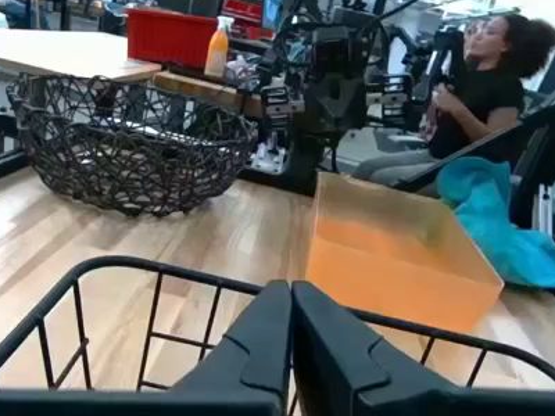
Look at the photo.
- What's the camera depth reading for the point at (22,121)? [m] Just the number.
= 0.477
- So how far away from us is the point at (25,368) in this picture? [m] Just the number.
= 0.280
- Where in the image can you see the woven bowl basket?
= (135,143)
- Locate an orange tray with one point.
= (396,262)
